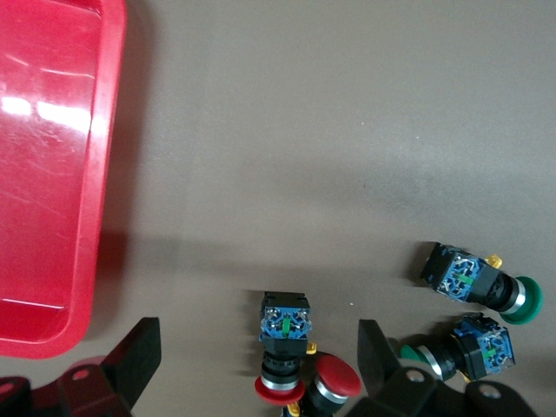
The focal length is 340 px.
estimated 3D distance, the surface at column 252, row 116 to the surface at column 313, row 220 ... 8.9 cm
the surface at column 175, row 213 z distance from camera ... 25.0 cm
the surface at column 345, row 103 or the surface at column 89, row 172 farther away ... the surface at column 345, row 103
the surface at column 198, row 103 depth from viewpoint ... 23.8 cm
depth of the surface at column 313, row 220 ... 25.8 cm
the surface at column 252, row 116 camera range ... 24.2 cm
